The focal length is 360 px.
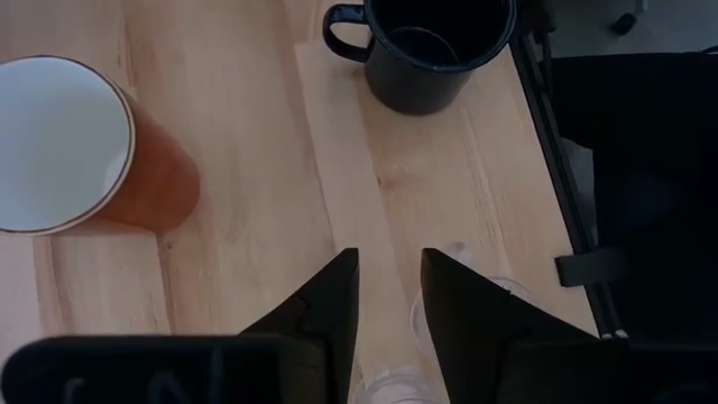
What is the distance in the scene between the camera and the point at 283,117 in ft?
1.02

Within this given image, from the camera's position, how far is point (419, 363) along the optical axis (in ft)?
0.93

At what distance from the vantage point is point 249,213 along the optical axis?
295 millimetres

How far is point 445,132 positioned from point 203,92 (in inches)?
8.34

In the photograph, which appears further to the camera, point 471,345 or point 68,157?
point 68,157

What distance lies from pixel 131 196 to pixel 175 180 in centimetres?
4.9

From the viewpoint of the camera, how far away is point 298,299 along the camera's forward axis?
0.238 ft

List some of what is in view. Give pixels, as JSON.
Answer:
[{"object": "clear glass", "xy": [422, 327]}]

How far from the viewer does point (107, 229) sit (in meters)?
0.22

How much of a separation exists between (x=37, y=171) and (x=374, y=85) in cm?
23.1

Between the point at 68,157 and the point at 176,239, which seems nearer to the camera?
the point at 68,157

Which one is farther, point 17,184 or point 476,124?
point 476,124

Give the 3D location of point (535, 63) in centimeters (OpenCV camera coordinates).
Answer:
(15.9, -13.0, 33.0)

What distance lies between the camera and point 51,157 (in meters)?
0.18

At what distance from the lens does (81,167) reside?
0.18 meters

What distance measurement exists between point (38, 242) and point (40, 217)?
14.5 centimetres

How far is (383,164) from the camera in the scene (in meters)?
0.31

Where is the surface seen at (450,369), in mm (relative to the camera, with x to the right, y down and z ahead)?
(20, 37, 82)
